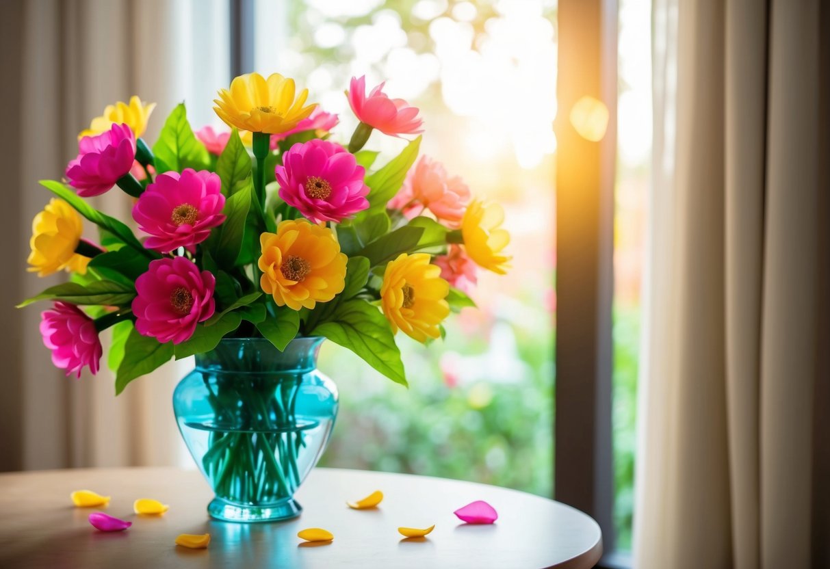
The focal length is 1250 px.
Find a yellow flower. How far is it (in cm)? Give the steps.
Location: (262, 104)
Endpoints: (213, 101), (315, 105)
Size in the image = √((315 - 213)² + (105 - 101)²) = 102 px
Physical size ≈ 9.2 cm
Distance from the camera = focal length × physical size / size in the image = 1250 × 9.2 / 102 = 112.7 cm
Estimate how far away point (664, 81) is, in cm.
141.0
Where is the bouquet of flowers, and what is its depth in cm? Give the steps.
Location: (256, 232)
Endpoints: (34, 249), (502, 215)
Size in the image = √((502 - 34)² + (249 - 215)²) = 469 px
Physical size ≈ 43.0 cm
Distance from the camera = focal length × physical size / size in the image = 1250 × 43.0 / 469 = 114.6 cm
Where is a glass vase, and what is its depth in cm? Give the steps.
Location: (256, 424)
Endpoints: (245, 520), (264, 339)
Size in the image = √((264 - 245)² + (520 - 339)²) = 182 px
Physical size ≈ 17.2 cm
Distance from the camera = focal length × physical size / size in the image = 1250 × 17.2 / 182 = 118.1 cm
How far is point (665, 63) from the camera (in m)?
1.408
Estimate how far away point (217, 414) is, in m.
1.177
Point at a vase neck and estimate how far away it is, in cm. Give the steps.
Location: (261, 355)
Endpoints: (196, 359), (319, 351)
Size in the image = √((319 - 196)² + (359 - 351)²) = 123 px
Physical size ≈ 11.5 cm
Distance from the camera = focal length × physical size / size in the image = 1250 × 11.5 / 123 = 116.9 cm
